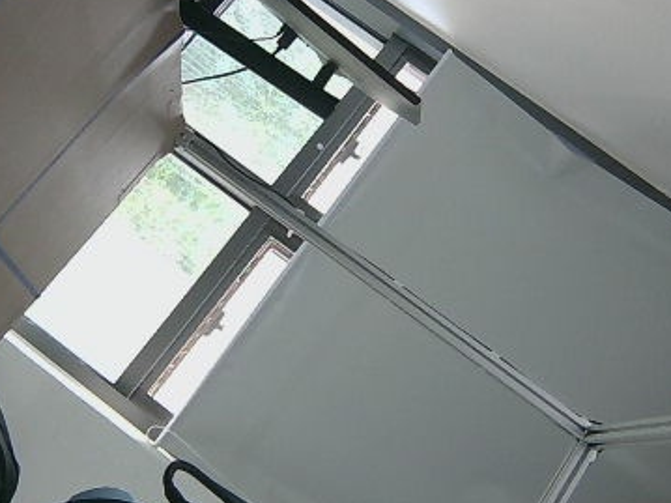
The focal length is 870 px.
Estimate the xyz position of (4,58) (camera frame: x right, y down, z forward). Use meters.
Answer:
(-0.334, -0.195, 0.851)

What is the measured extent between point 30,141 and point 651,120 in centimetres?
243.8

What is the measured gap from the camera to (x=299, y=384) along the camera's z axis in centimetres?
302.0

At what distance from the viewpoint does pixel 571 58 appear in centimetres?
296.0

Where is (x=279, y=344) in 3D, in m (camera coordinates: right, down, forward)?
(-0.197, 0.325, 3.035)

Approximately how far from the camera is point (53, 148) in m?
1.11

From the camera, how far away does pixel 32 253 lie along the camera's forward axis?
131.4 centimetres

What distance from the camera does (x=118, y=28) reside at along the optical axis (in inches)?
41.18

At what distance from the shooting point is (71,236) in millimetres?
1435

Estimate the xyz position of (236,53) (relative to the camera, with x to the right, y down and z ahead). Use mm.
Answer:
(-160, -320, 1382)

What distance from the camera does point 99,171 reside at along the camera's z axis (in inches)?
52.63

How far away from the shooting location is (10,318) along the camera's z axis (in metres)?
1.43

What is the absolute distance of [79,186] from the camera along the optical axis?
1.29 m
